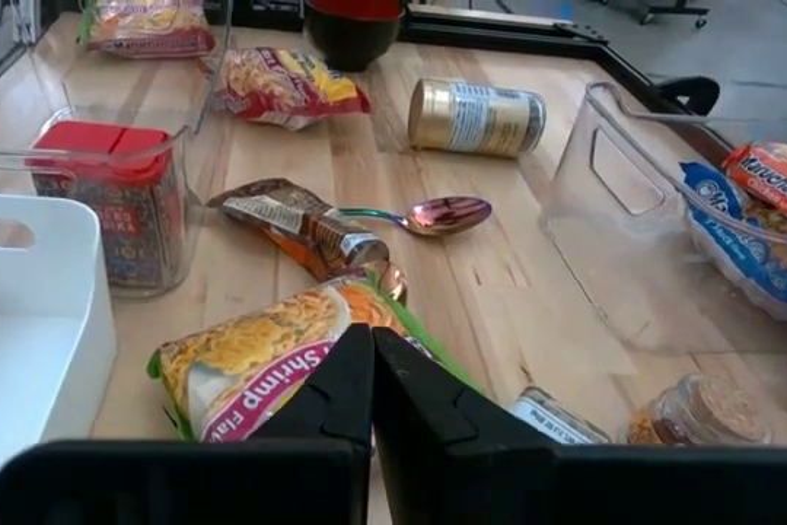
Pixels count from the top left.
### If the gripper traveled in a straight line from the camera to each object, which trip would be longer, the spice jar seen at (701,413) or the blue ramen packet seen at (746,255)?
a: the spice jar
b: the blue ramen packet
b

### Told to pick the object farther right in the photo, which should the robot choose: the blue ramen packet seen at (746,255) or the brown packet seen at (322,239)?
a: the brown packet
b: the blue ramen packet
b

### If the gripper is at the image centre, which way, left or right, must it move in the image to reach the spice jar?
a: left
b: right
b

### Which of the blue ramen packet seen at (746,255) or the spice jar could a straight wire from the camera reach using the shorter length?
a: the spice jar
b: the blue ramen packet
a

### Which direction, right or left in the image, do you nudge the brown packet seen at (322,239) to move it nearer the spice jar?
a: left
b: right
b

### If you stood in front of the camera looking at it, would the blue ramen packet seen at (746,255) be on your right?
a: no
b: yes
a

